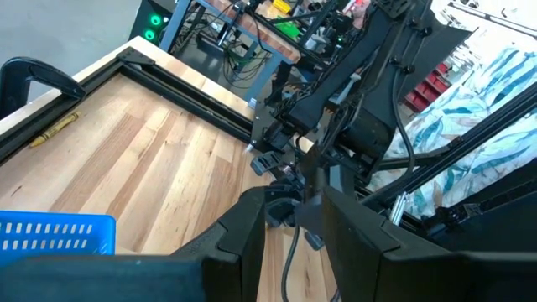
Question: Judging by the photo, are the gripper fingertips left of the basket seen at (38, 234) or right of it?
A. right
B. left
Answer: A

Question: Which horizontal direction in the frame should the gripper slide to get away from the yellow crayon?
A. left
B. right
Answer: B

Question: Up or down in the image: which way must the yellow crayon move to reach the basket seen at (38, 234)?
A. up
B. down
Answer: B

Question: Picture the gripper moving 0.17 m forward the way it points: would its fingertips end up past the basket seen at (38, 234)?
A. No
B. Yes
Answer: B

